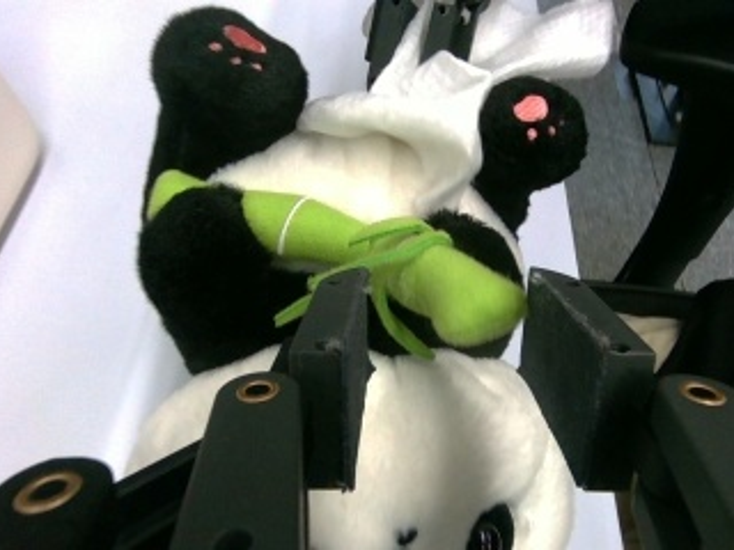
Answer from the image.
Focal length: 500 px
**I'd like to know which is nearer the camera: the green bamboo stick at (377, 246) or the spot at pixel (716, 271). Reply in plain English.**
Comparing the green bamboo stick at (377, 246) and the spot at pixel (716, 271), the smaller distance from the camera belongs to the green bamboo stick at (377, 246).

**I'd like to know which is nearer the camera: the spot at pixel (241, 65) or the spot at pixel (108, 441). Reply in plain English.**
Comparing the spot at pixel (241, 65) and the spot at pixel (108, 441), the smaller distance from the camera belongs to the spot at pixel (241, 65).

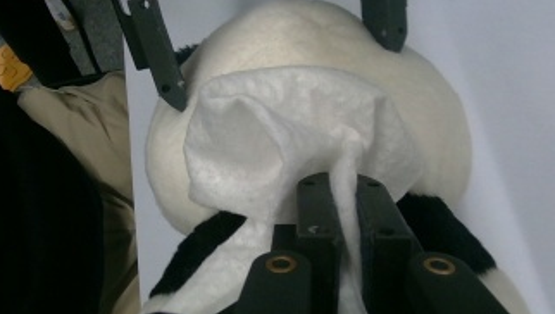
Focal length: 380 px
**I'd like to know which is nearer the camera: the spot at pixel (85, 202) or the spot at pixel (293, 99). Reply in plain English.**
Comparing the spot at pixel (85, 202) and the spot at pixel (293, 99), the smaller distance from the camera belongs to the spot at pixel (293, 99).

**I'd like to know which is nearer the camera: the white wipe at (295, 131) or the spot at pixel (138, 168). Reply in plain English.**
Comparing the white wipe at (295, 131) and the spot at pixel (138, 168), the smaller distance from the camera belongs to the white wipe at (295, 131).

